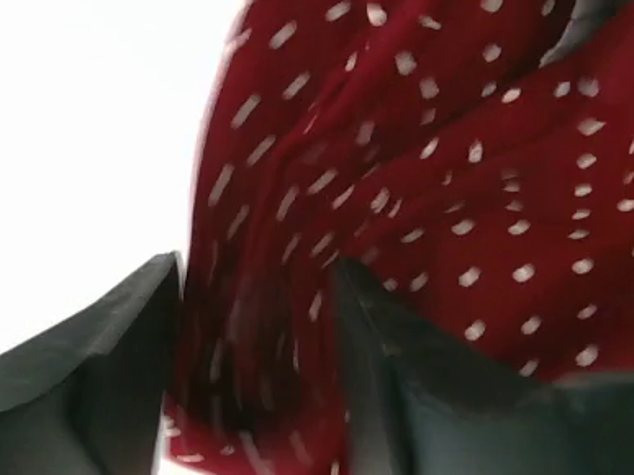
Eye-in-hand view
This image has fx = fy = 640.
**Question:** left/right distance from the fingertips to the dotted cloth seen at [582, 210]
Use centimetres. Format: JSON Positive means right.
**Answer:** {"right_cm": 6.9}

**Question:** How far is the dotted cloth from where the picture was taken in centimetres? Format: JSON
**Answer:** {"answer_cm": 13.2}

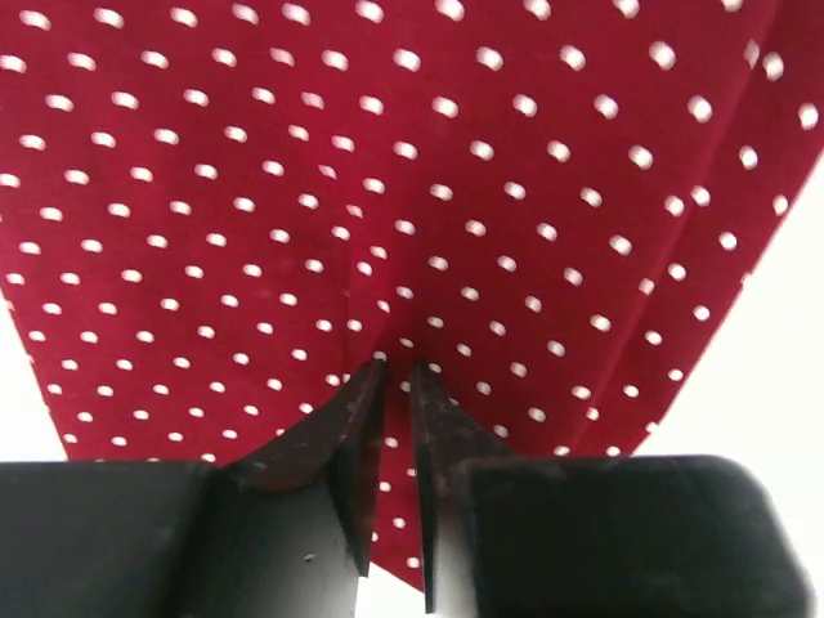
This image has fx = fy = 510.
**Question:** left/right distance from the fingertips to the dotted cloth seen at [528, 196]
Use centimetres. Format: JSON Positive means right.
**Answer:** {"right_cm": 3.2}

**Question:** How far is the dotted cloth from where the picture was taken in centimetres? Format: JSON
**Answer:** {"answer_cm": 11.8}

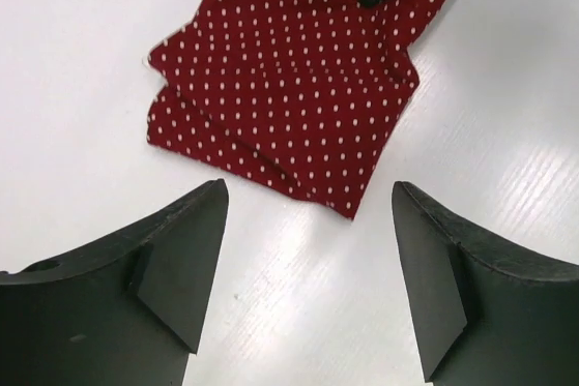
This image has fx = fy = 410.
**Question:** left/right distance from the fingertips to the dotted cloth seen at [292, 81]
Use centimetres. Format: JSON Positive means right.
**Answer:** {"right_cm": -1.9}

**Question:** How far is the dotted cloth from where the picture was taken in centimetres? Format: JSON
**Answer:** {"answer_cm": 33.1}

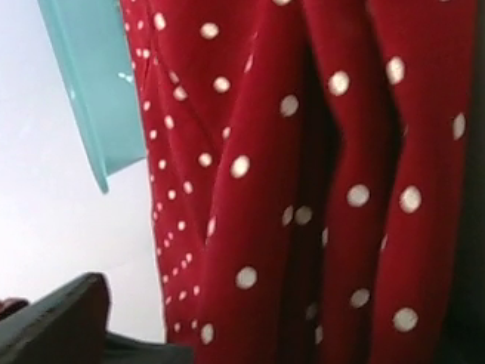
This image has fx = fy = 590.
**Question:** left/right distance from the fingertips to the dotted cloth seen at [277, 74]
Use centimetres. Format: JSON Use signs: + is right.
**Answer:** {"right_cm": 0.9}

**Question:** How far is the dotted cloth from where the picture was taken in centimetres? Format: JSON
**Answer:** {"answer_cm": 9.7}

